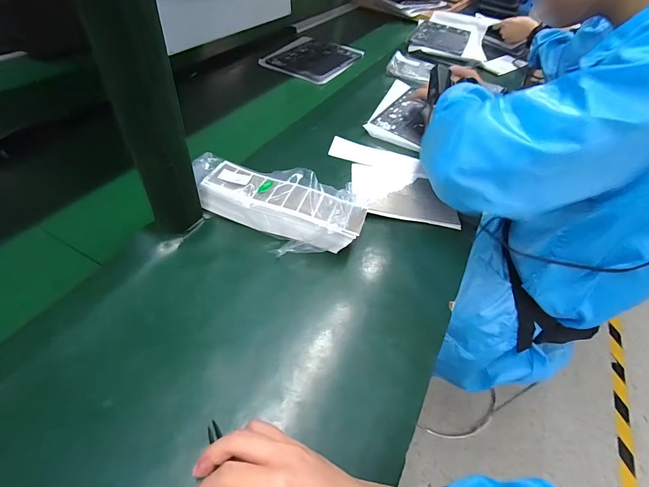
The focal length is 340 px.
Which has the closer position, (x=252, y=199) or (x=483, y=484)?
(x=483, y=484)

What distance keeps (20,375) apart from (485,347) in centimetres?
66.3

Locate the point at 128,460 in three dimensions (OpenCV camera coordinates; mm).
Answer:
(-166, 184, 285)

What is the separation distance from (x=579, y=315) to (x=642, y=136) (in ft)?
1.002

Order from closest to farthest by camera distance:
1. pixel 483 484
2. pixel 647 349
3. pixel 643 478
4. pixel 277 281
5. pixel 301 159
1. pixel 483 484
2. pixel 277 281
3. pixel 301 159
4. pixel 643 478
5. pixel 647 349

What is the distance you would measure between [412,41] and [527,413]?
47.47 inches

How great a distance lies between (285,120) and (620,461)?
1.343 metres

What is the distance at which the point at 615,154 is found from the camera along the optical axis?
1.240 ft

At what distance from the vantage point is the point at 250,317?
0.389m

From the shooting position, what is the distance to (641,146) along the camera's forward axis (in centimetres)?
36.5

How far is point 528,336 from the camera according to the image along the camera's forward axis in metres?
0.603

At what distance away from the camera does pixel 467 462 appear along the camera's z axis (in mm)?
953

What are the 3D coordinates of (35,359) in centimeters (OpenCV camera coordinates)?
(-28.3, 11.3, 32.9)

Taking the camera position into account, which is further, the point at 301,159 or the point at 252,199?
the point at 301,159

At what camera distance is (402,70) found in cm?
89.0

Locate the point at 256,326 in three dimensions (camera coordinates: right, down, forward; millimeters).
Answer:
(-78, 94, 384)

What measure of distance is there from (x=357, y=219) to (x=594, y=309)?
1.357 ft

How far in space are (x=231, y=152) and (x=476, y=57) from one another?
0.880 meters

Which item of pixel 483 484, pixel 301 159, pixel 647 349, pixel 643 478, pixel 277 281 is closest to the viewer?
pixel 483 484

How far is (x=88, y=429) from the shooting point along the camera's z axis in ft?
0.965

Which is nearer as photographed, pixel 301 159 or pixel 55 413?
pixel 55 413

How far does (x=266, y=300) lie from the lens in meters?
0.407

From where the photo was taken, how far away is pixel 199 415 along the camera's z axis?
0.312 m
